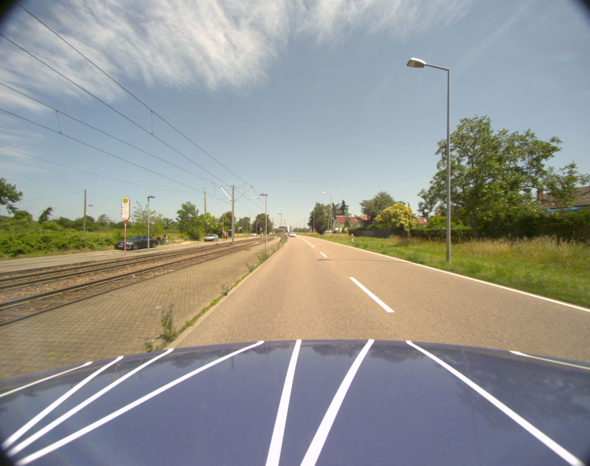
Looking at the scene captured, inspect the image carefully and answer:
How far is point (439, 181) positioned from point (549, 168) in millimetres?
7861

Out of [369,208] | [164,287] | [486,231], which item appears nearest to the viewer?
[164,287]

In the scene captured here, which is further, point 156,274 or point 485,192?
point 485,192

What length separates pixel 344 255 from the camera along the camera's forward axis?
46.3 ft

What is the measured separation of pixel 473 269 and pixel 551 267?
3535 millimetres

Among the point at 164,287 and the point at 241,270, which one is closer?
the point at 164,287

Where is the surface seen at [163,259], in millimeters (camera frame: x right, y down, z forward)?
(-8359, 1667, 13791)

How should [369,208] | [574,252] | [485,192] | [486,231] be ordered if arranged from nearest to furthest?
[574,252] < [485,192] < [486,231] < [369,208]

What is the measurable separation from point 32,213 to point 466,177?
76.5 metres

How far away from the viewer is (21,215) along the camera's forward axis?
4588 cm

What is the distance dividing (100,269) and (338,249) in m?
15.6

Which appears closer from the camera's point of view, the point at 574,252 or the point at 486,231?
the point at 574,252

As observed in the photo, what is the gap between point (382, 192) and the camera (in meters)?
57.1

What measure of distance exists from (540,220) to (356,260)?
15.4 m

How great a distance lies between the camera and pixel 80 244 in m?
18.2

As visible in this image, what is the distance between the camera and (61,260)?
48.3 feet

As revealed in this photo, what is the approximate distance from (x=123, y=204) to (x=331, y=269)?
14.6m

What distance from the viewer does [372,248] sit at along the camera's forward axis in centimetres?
1830

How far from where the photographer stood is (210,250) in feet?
68.6

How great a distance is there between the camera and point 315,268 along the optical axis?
938 centimetres

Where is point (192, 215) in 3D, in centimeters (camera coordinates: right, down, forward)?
(-1936, -333, 4092)

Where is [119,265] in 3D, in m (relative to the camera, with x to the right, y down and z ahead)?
(-9.84, 1.81, 12.25)

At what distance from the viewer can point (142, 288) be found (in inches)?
238
